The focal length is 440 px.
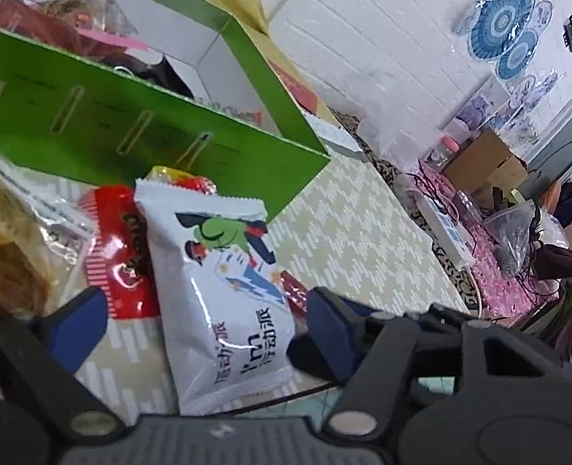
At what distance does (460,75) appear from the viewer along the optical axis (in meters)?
1.250

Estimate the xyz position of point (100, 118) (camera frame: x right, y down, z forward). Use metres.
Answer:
(-0.085, -0.052, 0.185)

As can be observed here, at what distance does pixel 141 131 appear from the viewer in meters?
0.202

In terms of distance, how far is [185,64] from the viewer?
40.1cm

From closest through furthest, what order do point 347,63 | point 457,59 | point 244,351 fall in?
point 244,351
point 347,63
point 457,59

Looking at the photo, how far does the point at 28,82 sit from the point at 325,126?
0.458 metres

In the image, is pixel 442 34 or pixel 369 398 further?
pixel 442 34

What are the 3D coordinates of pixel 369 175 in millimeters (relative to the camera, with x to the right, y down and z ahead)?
(111, -73, 572)

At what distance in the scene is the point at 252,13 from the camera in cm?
73.2

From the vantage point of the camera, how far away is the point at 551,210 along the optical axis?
102.26 inches

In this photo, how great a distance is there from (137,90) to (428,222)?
852mm

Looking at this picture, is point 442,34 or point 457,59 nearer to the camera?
point 442,34

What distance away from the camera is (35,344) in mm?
78

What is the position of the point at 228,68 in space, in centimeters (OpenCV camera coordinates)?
(-5.0, -14.6, 37.4)

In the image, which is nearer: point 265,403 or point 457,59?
point 265,403

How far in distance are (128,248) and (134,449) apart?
15.2cm

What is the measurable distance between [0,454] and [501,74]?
163.6 cm

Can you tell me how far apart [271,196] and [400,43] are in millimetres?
920

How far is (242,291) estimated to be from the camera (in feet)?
0.606

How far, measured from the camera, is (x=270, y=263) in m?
0.201

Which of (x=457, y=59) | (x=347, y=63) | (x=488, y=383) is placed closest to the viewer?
(x=488, y=383)

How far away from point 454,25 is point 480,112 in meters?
0.505

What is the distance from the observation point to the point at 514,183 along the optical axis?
5.196 ft
